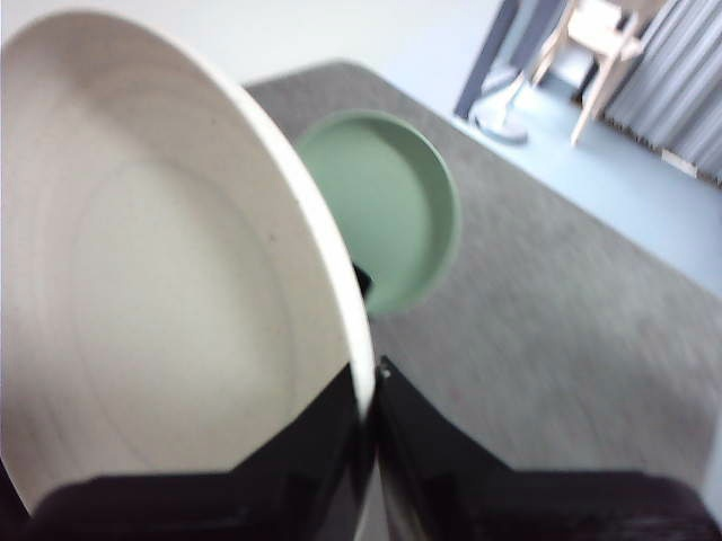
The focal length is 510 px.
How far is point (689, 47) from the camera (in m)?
2.57
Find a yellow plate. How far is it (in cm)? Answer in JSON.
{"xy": [159, 283], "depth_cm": 18.5}
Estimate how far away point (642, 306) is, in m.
0.69
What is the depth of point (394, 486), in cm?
9.7
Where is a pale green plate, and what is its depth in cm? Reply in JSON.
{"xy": [389, 207], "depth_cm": 49.7}
